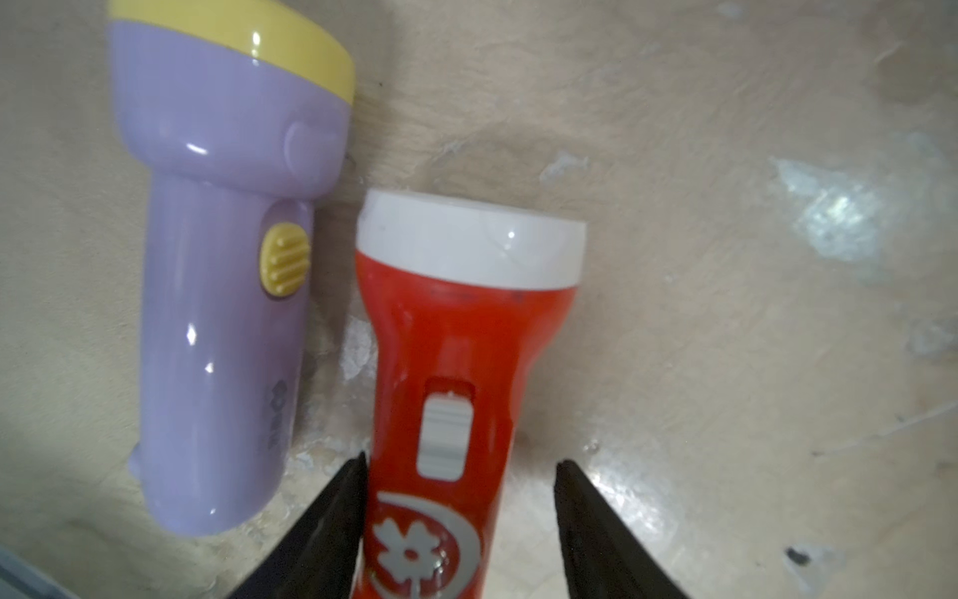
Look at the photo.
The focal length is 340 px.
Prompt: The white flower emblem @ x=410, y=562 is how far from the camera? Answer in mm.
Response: About 65 millimetres.

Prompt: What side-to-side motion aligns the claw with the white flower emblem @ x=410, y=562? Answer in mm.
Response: 11 millimetres to the left.

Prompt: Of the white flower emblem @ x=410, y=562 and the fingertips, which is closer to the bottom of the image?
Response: The white flower emblem @ x=410, y=562.

